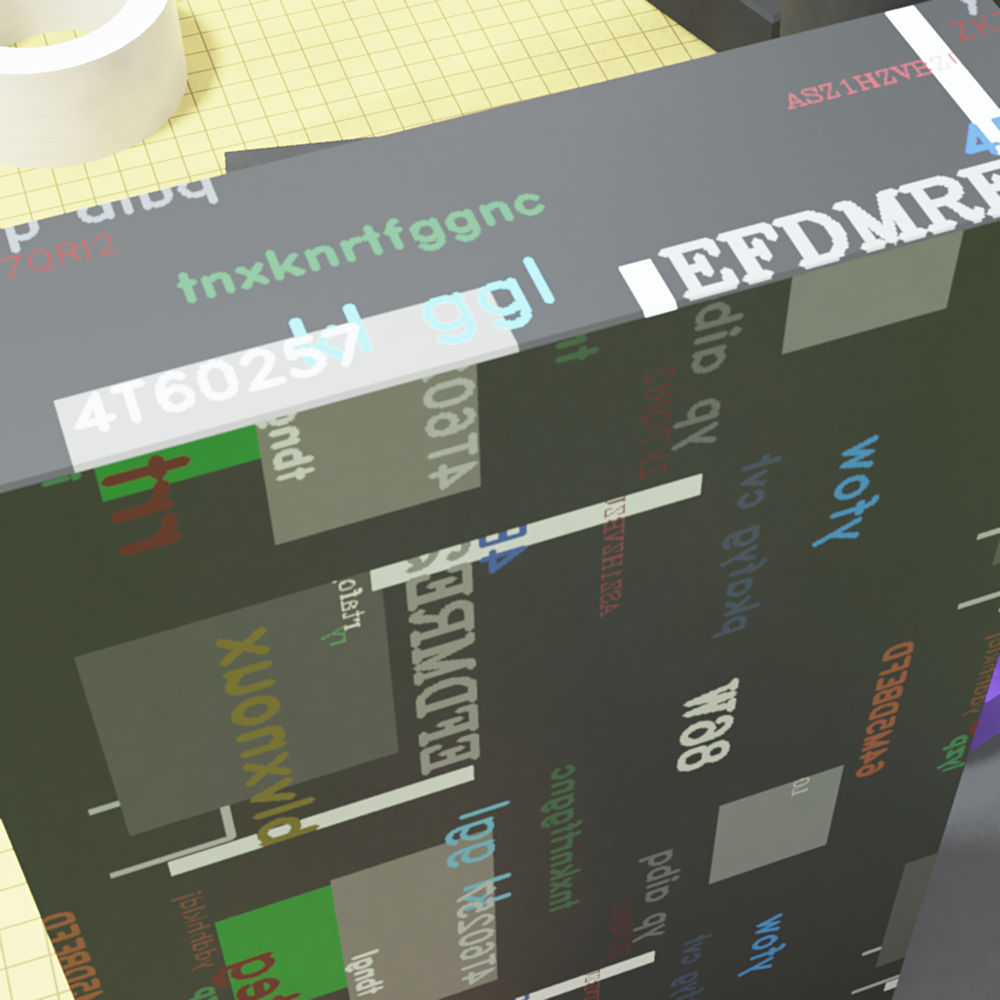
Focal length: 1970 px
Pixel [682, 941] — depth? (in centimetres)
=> I'd estimate 48.0cm.
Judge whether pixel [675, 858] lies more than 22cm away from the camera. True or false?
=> true
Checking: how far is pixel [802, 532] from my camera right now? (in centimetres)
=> Close to 36.5cm.
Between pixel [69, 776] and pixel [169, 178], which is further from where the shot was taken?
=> Farther: pixel [169, 178]
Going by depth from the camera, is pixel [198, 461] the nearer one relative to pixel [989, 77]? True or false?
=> true
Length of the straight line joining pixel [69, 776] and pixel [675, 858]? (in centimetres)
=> Best guess: 15.8cm.
